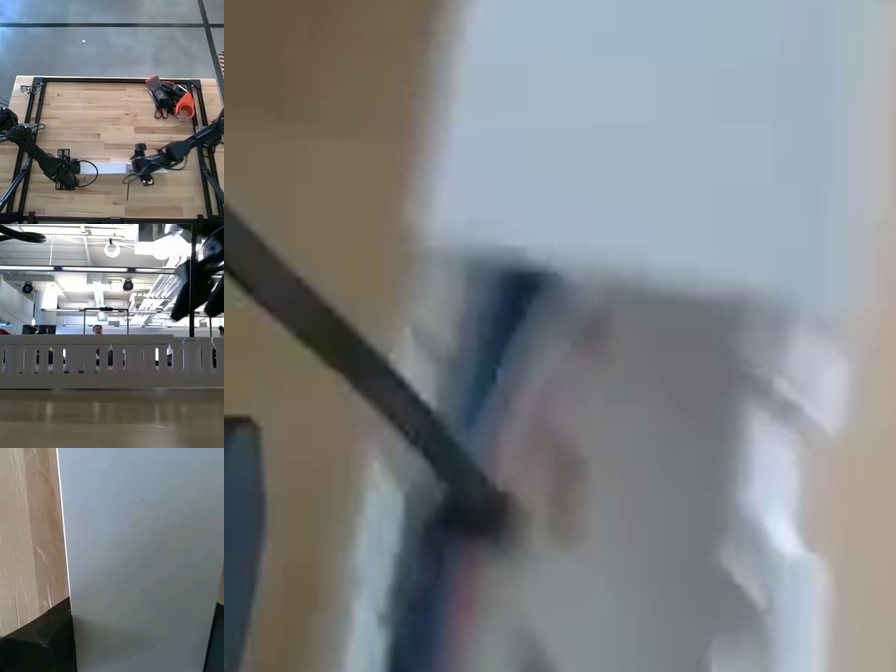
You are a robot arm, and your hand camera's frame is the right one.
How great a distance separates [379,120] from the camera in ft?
0.636

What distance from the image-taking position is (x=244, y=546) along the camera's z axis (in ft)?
0.328

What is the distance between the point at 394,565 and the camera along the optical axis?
0.569 ft

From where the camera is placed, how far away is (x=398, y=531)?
175 millimetres

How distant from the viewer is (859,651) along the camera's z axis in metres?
0.184

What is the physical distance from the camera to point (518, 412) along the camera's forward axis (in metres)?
0.176

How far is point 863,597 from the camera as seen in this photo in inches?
7.32

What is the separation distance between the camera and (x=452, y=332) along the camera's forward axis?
0.180m
